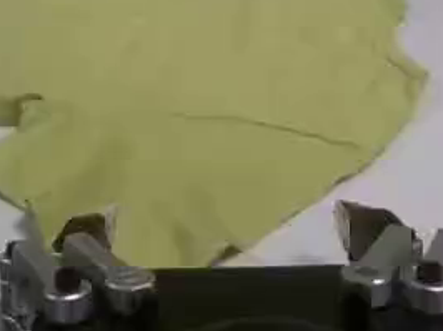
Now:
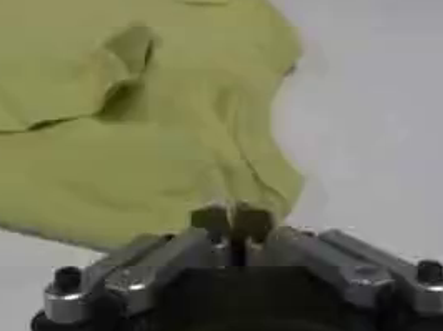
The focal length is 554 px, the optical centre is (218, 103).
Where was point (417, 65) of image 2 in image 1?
out of view
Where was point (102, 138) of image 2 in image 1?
[291, 54]
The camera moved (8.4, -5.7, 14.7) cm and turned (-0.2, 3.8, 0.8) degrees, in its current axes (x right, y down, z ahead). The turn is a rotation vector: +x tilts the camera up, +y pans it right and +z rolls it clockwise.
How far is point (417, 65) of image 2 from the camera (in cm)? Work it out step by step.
Same point in image 1: out of view, so can't triangulate
Depth by eye ≈ 37.2 cm
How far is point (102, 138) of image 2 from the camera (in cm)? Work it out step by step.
Same point in image 1: (291, 54)
Lens distortion: small
Without the rotation = (291, 54) rotated by (0.2, -3.8, -0.8) degrees = (253, 52)
Parallax in x = 253 − 102 = 151 px
Pixels from centre = 253 − 218 = 35 px
Depth = (focal length × move right − pixels from centre × move ahead) ÷ parallax = (554 × 8.4 − 35 × 14.7) ÷ 151 = (4653.6 − 514.5) ÷ 151 = 4139.1 ÷ 151 = 27.4 cm
